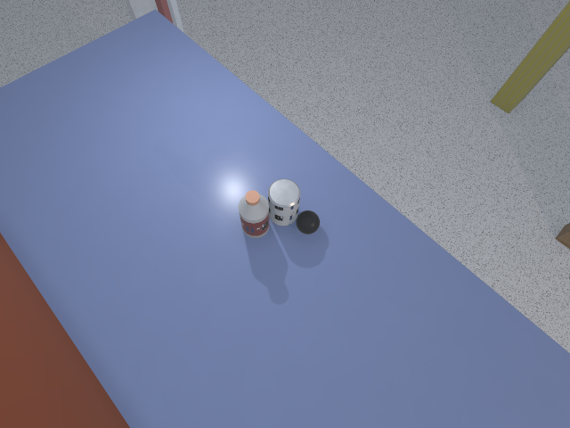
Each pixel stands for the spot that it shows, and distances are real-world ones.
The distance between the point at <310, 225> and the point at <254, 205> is 15.3 cm.
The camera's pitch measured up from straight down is 26 degrees.
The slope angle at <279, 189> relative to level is 0 degrees.
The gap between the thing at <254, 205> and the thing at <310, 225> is 6.5 cm.
